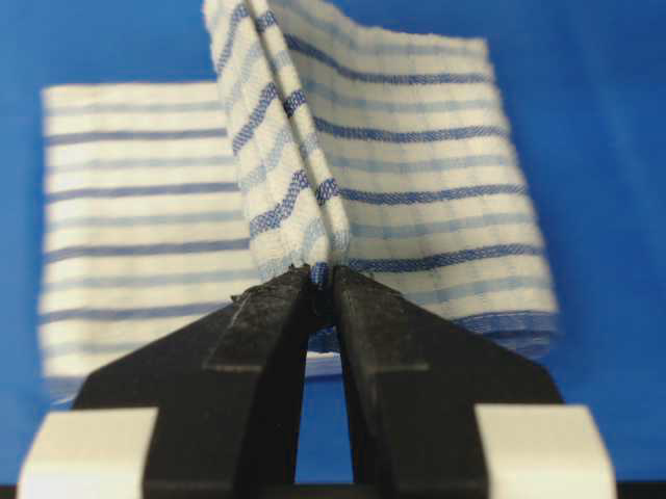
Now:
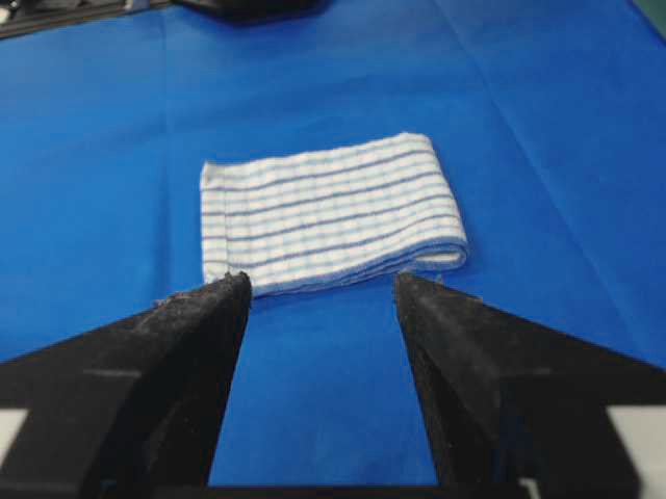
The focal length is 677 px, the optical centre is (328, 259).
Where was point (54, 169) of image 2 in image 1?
out of view
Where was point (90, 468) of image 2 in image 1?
on the gripper
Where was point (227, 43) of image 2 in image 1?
out of view
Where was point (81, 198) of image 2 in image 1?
out of view
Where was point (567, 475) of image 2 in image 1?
on the gripper
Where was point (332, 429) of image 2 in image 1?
out of view
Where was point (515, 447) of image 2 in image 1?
on the gripper
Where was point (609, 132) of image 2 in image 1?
out of view
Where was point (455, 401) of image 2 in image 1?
on the gripper
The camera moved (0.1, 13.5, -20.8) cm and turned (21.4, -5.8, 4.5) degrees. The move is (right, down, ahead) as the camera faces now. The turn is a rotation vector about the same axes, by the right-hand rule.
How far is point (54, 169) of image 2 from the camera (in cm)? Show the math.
Match in image 1: out of view, so can't triangulate
Depth ~ 57.2 cm
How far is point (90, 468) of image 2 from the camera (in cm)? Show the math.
Match in image 1: it moves with the camera, so can't triangulate
Depth ~ 7.8 cm
